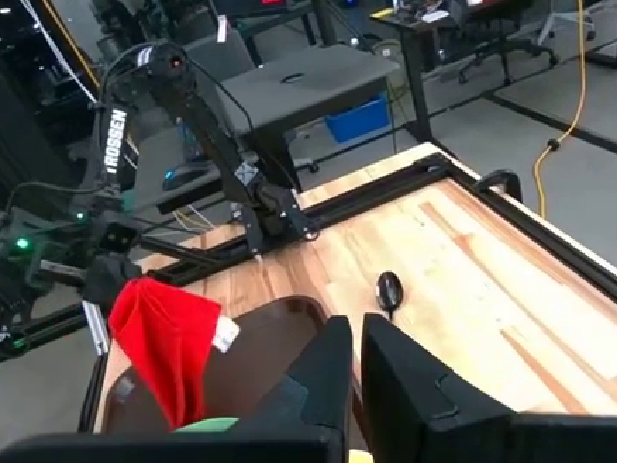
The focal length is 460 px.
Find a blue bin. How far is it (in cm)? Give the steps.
Pixel: (361, 120)
Edge pixels: (329, 132), (387, 108)
Size in the image = √((387 - 329)² + (132 - 108)²) = 63 px
Real size ≈ 44.9 cm
Depth = focal length · real size / size in the image = 460 · 44.9 / 63 = 327.8 cm
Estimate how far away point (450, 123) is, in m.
3.166
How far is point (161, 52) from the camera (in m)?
0.646
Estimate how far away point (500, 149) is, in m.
2.672
